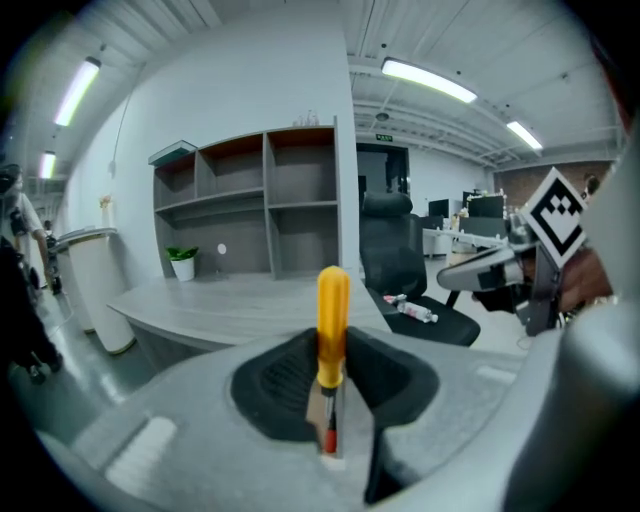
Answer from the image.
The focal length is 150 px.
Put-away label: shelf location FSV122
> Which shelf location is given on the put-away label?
The label gives shelf location FSV122.
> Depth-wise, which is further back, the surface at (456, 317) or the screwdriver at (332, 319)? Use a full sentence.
Of the pair the surface at (456, 317) and the screwdriver at (332, 319), the one farther out is the surface at (456, 317).
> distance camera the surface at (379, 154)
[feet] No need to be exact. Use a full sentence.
The distance between the lens and the surface at (379, 154) is 10 ft.
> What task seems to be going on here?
Holding a screwdriver with a gripper
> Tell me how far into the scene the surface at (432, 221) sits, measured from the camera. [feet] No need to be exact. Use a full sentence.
Seen from the camera, the surface at (432, 221) lies at a depth of 8 ft.
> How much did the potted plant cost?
The photo doesn't show what it cost, so I can't tell.
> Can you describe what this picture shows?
A gripper holds a yellow-handled tool in an office with a gray desk and shelves, a small potted plant and a black chair.
